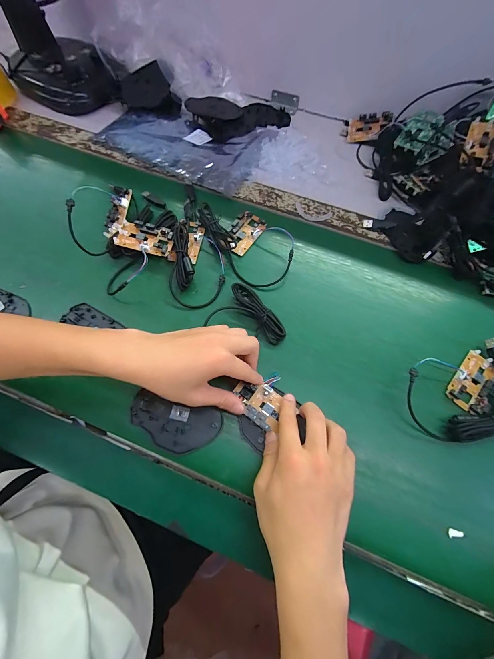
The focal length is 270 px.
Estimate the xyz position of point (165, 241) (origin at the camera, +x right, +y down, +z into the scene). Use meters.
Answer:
(-0.125, -0.134, 0.404)

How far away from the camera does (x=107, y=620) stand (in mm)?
326

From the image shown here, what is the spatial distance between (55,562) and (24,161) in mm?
654

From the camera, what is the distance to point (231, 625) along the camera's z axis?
0.829 metres

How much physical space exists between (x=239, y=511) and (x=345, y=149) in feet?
2.097

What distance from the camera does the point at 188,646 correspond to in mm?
804

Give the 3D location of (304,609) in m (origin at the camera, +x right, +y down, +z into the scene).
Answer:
(0.044, 0.215, 0.204)

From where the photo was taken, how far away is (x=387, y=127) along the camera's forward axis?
0.494 meters

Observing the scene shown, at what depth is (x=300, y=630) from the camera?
19.8 centimetres

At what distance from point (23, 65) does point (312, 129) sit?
24.11 inches

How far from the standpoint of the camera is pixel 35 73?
0.537m

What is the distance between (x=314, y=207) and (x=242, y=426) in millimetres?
374

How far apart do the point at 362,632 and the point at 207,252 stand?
2.317 feet

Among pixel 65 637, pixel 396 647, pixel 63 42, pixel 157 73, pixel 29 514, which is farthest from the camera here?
pixel 63 42

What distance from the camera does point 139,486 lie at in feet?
0.970

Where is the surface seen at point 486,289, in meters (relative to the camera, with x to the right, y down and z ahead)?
(0.358, -0.060, 0.397)

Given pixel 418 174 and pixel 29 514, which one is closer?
pixel 29 514

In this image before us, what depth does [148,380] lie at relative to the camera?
0.258 metres

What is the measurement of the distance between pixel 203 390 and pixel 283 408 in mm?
96

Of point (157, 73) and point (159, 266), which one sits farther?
point (157, 73)

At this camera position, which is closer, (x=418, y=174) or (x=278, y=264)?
(x=278, y=264)

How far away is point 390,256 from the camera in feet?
1.402

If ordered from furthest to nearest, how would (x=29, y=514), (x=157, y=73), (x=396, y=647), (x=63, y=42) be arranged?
(x=63, y=42) → (x=157, y=73) → (x=396, y=647) → (x=29, y=514)
